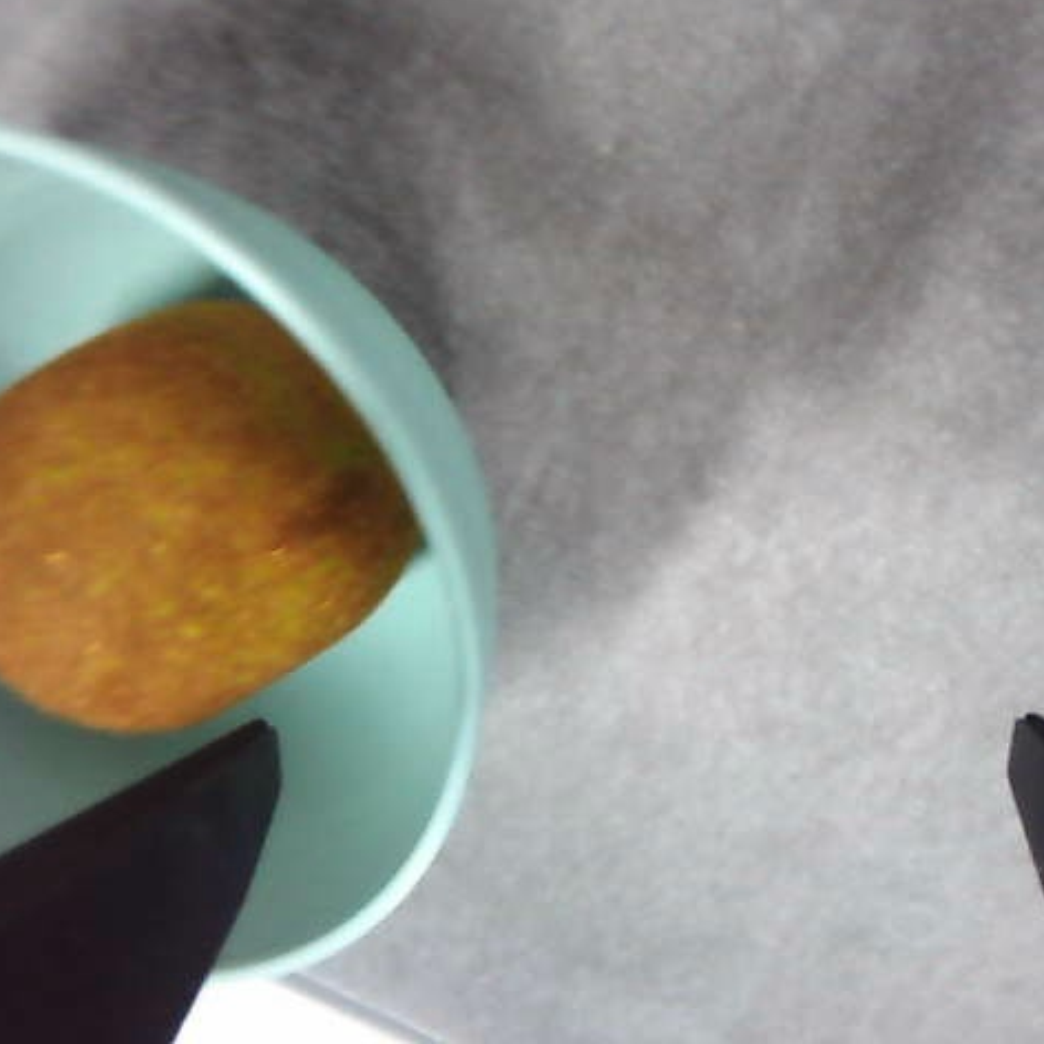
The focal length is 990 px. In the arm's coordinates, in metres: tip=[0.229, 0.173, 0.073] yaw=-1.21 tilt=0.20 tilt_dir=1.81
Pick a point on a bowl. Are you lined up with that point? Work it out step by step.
Bowl: at (54, 237)
Spot straight below the gripper: (707, 583)
Offset right in the image ≈ -0.091 m
Offset up in the image ≈ 0.057 m
Image right, in the arm's axes = (cos(yaw), sin(yaw)) = (cos(-1.21), sin(-1.21)) = (0.353, -0.936)
Image up, in the arm's axes = (-sin(yaw), cos(yaw)) = (0.936, 0.353)
Move = offset right · image right + offset up · image up = -0.091 · (0.353, -0.936) + 0.057 · (0.936, 0.353) = (0.021, 0.105) m
Goal = tip + move = (0.229, 0.173) + (0.021, 0.105) = (0.250, 0.278) m
Distance to move = √(0.021² + 0.105²) = 0.107 m
Lined up (within 0.02 m)? 0.107 ≥ 0.02, so no
